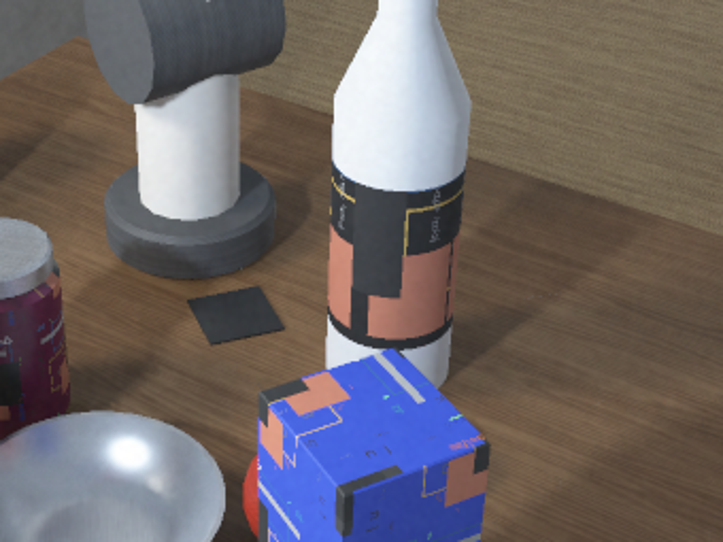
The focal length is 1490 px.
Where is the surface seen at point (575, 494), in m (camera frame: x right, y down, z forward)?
(0.119, 0.124, 0.849)

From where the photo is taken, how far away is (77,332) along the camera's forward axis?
95.2cm

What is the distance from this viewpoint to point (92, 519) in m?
0.808

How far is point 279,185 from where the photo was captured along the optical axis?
111.1 centimetres

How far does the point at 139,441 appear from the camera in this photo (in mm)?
833

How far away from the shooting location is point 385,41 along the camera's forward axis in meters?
0.796

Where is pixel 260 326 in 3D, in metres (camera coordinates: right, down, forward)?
(-0.065, 0.036, 0.963)

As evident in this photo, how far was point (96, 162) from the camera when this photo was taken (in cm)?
113.0

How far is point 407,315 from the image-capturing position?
872mm

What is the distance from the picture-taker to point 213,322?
964 mm

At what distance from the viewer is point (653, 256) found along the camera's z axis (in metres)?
1.051
